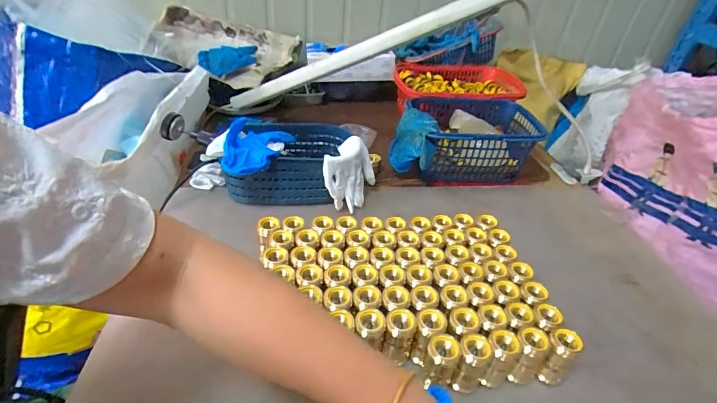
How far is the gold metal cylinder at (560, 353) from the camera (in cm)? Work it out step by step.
Endpoints: (569, 329), (551, 385)
Physical size ≈ 6.3 cm
Size in pixels = √((569 − 551)² + (385 − 329)²) = 59 px
Focal length ≈ 370 px
Distance = focal length × physical size / size in pixels = 370 × 6.3 / 59 = 39.5 cm
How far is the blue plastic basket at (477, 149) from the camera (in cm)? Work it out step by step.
Endpoints: (406, 103), (547, 134)
Physical size ≈ 29.4 cm
Size in pixels = √((547 − 406)² + (134 − 103)²) = 144 px
Distance = focal length × physical size / size in pixels = 370 × 29.4 / 144 = 75.5 cm
